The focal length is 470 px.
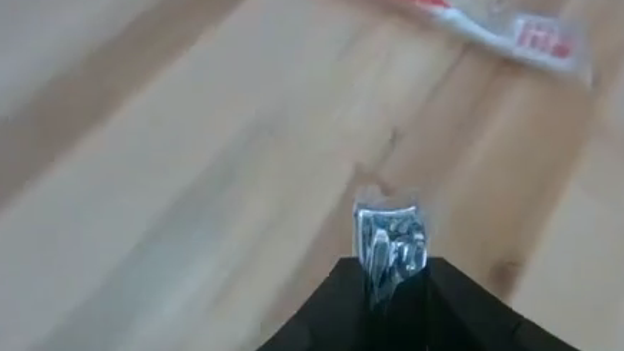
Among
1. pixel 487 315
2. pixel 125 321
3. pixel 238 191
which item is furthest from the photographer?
pixel 238 191

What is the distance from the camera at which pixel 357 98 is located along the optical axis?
0.222m

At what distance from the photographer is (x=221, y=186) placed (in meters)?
0.196

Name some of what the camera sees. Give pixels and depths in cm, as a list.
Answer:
- small silver-blue tube [387, 242]: 9.5 cm

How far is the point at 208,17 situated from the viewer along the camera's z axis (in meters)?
0.231

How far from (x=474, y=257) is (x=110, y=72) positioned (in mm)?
179

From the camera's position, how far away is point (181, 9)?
0.232 meters

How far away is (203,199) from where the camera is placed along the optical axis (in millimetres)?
194

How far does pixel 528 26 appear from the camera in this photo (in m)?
0.252

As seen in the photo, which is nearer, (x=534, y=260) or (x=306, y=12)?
(x=534, y=260)

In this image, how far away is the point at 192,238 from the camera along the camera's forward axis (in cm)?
18.6

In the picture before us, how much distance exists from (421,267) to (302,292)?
9.6cm

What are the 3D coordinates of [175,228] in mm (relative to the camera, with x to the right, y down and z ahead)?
(-53, 21, 187)

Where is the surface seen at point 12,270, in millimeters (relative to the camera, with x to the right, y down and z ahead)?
(-108, 34, 175)

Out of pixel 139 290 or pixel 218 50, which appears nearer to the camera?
pixel 139 290

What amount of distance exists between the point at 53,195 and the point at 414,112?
15.8 centimetres

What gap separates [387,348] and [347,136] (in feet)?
0.437

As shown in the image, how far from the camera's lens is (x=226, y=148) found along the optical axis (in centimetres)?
20.4
